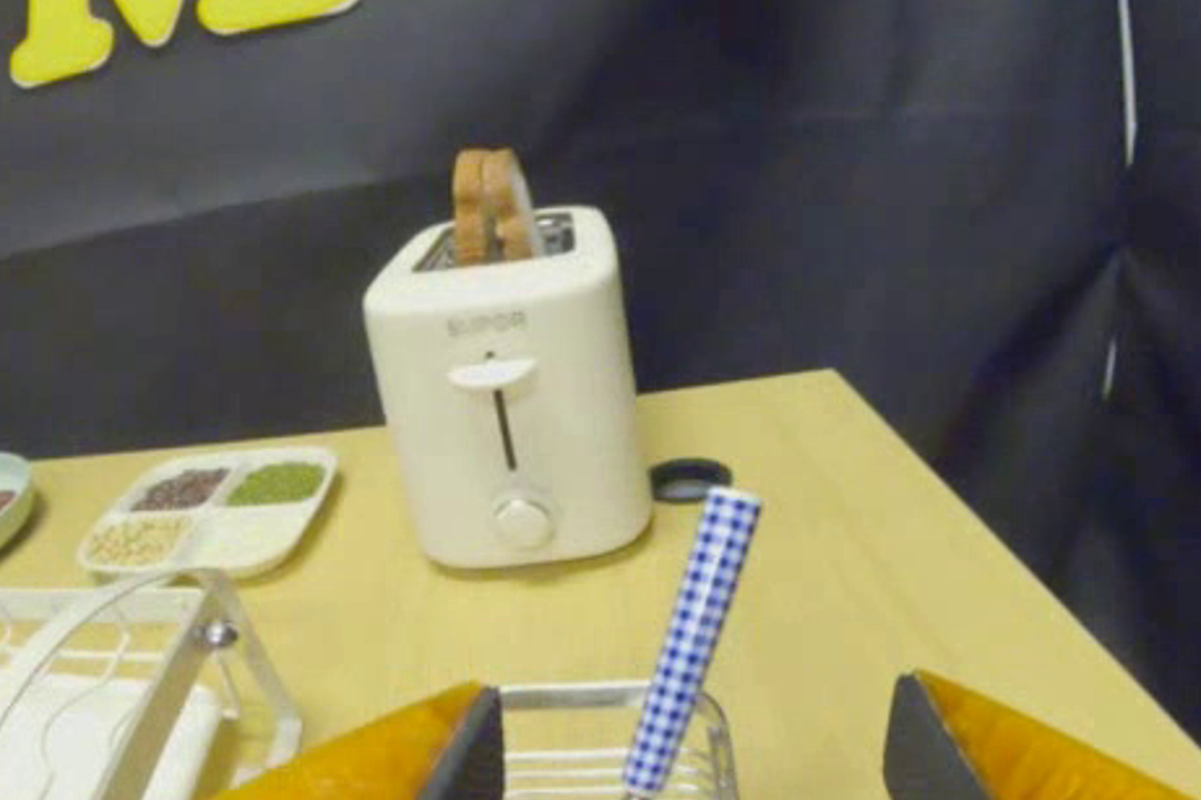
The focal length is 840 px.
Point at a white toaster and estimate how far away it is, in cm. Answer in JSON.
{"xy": [498, 334], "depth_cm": 33.2}
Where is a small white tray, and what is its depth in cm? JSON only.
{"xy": [209, 530], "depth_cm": 41.9}
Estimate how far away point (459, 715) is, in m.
0.129
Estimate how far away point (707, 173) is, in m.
0.670
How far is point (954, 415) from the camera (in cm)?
77.4
